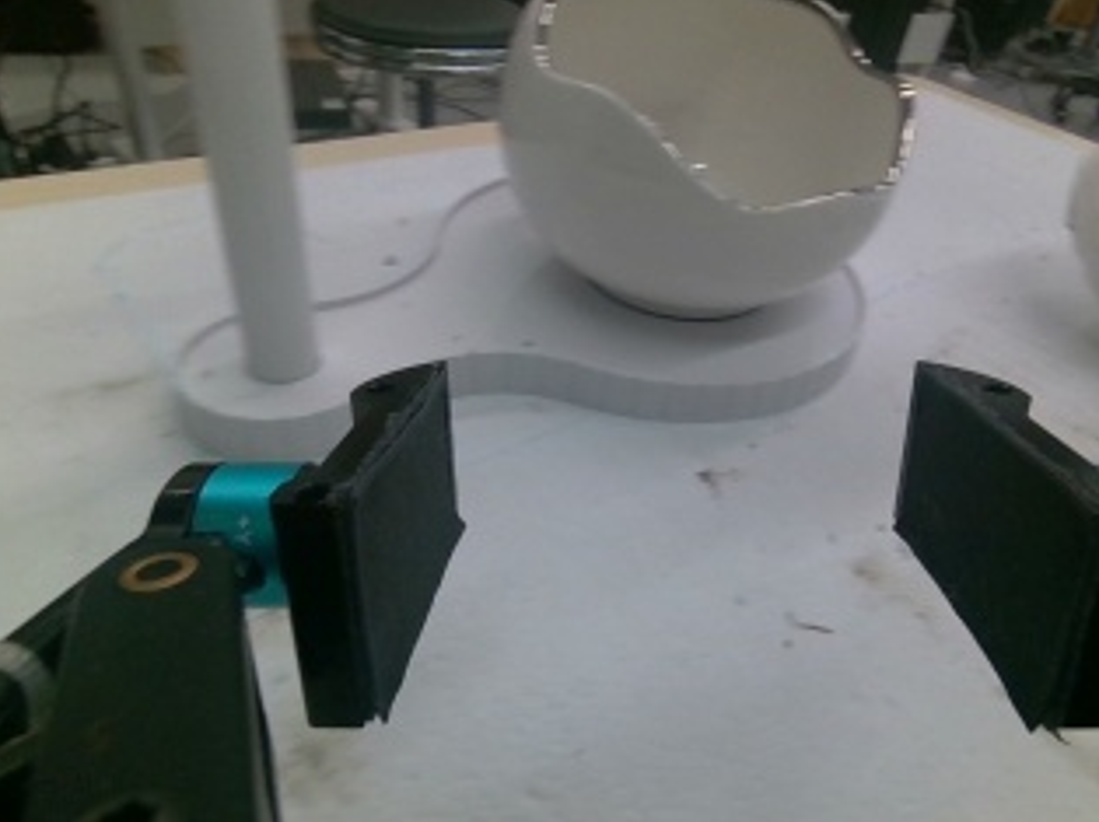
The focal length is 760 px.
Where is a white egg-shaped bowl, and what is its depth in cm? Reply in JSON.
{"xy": [708, 120], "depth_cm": 31.0}
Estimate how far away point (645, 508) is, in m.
0.214
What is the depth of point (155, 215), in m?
0.300
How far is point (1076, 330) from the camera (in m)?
0.335
